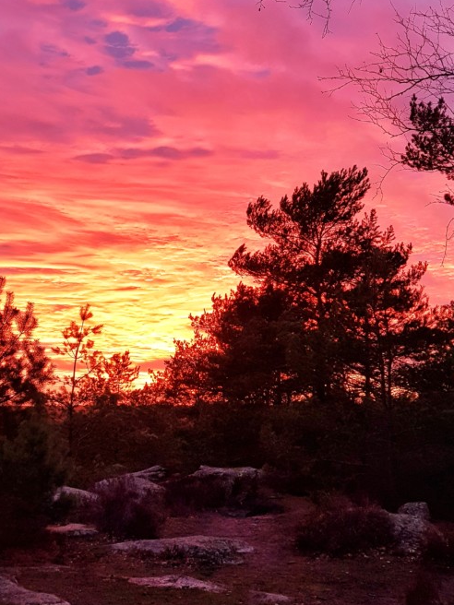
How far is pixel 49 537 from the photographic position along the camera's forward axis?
1401 centimetres

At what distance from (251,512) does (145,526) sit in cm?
550

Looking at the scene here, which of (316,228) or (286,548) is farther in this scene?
(316,228)

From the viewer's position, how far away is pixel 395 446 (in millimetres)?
20525

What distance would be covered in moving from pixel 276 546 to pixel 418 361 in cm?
672

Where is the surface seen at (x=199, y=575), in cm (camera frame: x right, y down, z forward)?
(-50, 495, 1216)

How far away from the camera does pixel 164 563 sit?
13.1 m

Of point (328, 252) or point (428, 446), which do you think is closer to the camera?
point (428, 446)

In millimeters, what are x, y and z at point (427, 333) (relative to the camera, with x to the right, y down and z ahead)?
(5961, 899, 19442)

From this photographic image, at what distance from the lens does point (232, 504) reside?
69.7 ft

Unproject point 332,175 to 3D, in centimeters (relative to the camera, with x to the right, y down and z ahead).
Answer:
(482, -580, 2918)

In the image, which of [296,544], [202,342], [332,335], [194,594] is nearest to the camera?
[194,594]

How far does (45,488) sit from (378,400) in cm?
1017

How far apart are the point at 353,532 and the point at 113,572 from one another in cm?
552

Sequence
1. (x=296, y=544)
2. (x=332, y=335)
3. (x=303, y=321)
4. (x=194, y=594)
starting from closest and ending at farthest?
(x=194, y=594), (x=296, y=544), (x=332, y=335), (x=303, y=321)

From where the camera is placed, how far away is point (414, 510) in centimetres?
1836

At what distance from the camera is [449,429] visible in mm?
18489

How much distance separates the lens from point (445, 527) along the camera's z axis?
17933mm

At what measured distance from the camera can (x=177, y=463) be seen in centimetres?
2798

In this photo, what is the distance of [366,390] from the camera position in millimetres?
19796

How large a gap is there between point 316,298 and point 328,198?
4.79 meters

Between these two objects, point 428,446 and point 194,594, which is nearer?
point 194,594

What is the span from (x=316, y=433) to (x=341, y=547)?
872 cm
